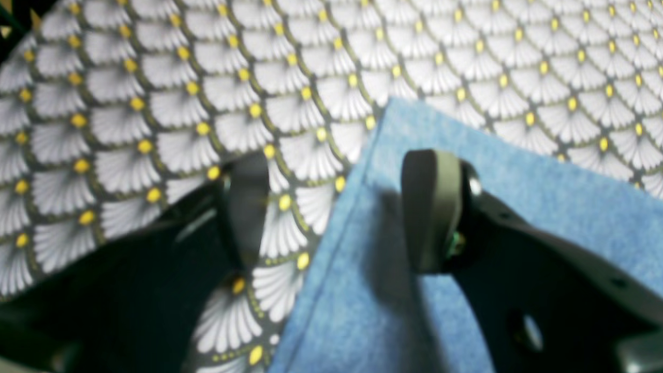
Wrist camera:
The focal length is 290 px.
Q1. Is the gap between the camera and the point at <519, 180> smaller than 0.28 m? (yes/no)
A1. Yes.

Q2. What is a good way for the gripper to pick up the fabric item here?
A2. Pinch it gently by an edge.

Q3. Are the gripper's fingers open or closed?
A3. The gripper's fingers are open, with a gap between them.

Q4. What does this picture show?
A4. A gripper with two dark fingers is over a piece of blue fabric lying on a surface with a white, black and yellow fan-like pattern.

